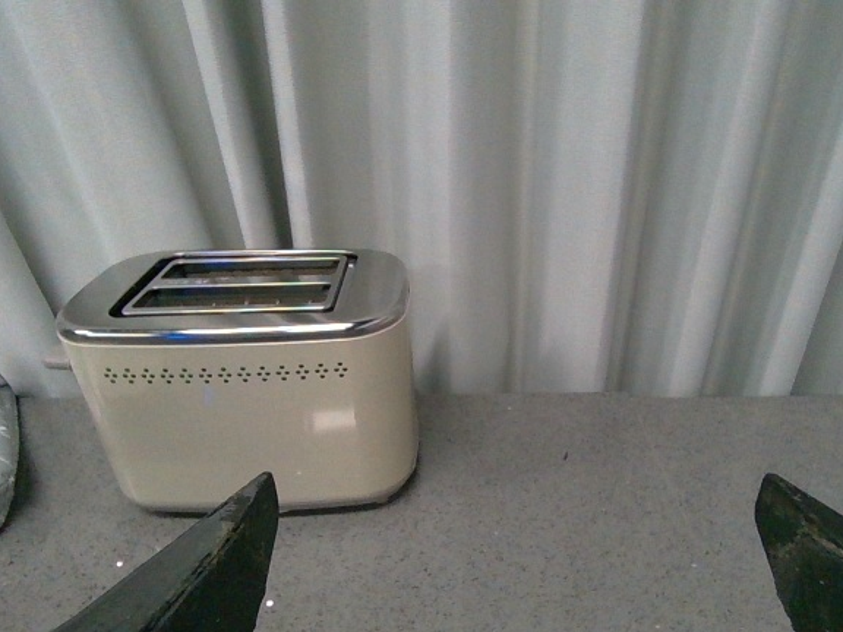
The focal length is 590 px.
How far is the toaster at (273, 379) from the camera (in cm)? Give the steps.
Real size ≈ 23.7 cm
Edge pixels: (79, 383), (411, 377)
Size in the image = √((411 - 79)² + (383 - 377)²) = 332 px
Depth = focal length × real size / size in the image = 590 × 23.7 / 332 = 42.1 cm
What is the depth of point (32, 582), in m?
0.427
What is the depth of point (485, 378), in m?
0.670
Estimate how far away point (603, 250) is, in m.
0.563
